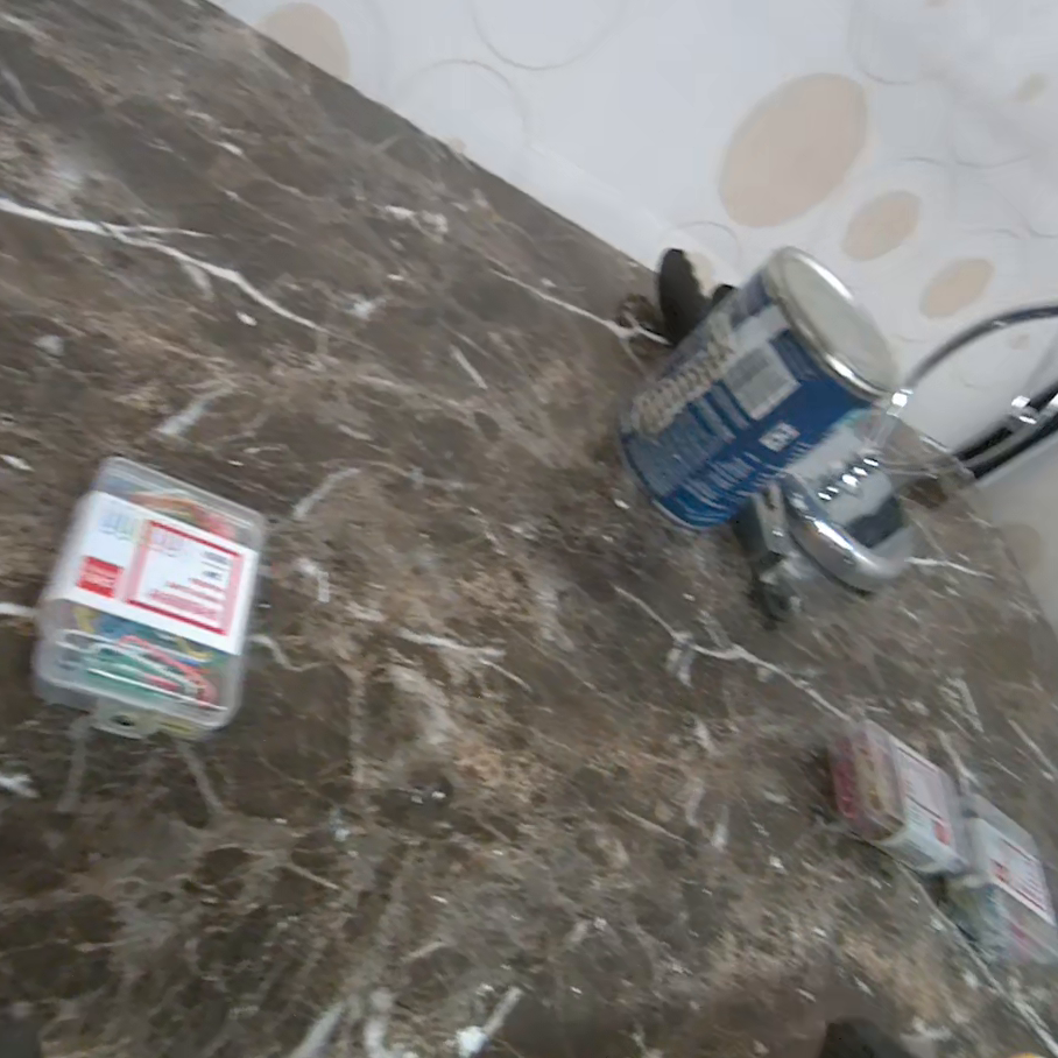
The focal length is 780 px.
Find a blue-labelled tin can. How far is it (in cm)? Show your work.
Pixel: (778, 367)
Endpoints: (694, 329), (800, 454)
Apparent span = √((800 - 694)² + (454 - 329)²) = 164 px
True span ≈ 7.8 cm
Depth = focal length · true span / apparent span = 780 · 7.8 / 164 = 37.1 cm
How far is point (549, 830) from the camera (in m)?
0.28
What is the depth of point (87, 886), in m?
0.20
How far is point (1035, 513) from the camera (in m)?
0.80
